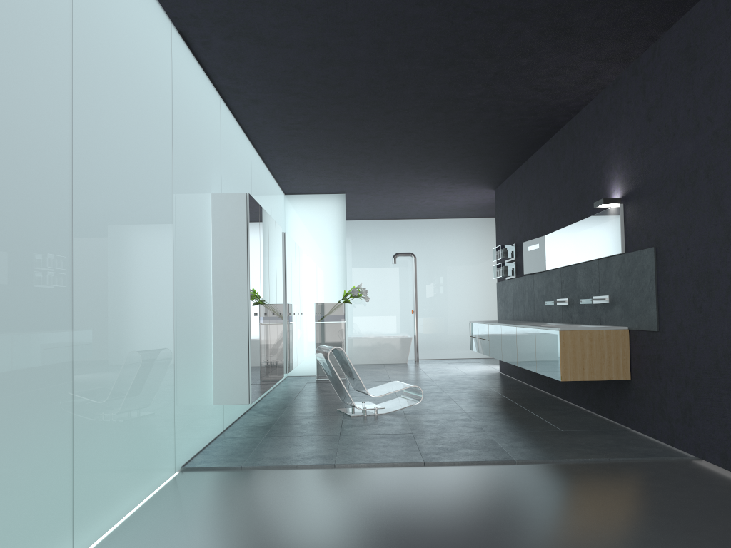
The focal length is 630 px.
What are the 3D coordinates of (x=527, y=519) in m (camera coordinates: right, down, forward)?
(1.01, 1.44, 3.94)

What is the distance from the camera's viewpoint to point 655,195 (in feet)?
19.8

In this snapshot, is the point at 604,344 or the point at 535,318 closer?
the point at 604,344

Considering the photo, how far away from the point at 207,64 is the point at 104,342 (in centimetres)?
355

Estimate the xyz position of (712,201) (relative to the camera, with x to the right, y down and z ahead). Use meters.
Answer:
(2.77, -0.69, 5.06)

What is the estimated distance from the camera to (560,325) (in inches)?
310

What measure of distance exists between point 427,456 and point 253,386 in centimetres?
209

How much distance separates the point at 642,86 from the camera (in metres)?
6.25

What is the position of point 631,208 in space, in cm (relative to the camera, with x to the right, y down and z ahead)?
(276, -82, 657)

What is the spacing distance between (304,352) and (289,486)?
8.30 meters

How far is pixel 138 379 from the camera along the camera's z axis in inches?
174

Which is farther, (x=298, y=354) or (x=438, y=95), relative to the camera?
(x=298, y=354)

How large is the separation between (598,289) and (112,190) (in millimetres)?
5596

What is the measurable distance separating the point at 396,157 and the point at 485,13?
4.92 meters

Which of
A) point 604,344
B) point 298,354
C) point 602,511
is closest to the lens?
point 602,511

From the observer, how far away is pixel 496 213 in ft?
42.9

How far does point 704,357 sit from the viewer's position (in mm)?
5221

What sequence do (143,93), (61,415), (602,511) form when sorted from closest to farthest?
(61,415) → (602,511) → (143,93)

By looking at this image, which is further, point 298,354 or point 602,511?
point 298,354

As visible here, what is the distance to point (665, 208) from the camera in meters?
5.83

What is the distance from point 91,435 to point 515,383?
8548mm

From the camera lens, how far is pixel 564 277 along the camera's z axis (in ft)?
28.6

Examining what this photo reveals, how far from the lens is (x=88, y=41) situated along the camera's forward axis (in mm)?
3686
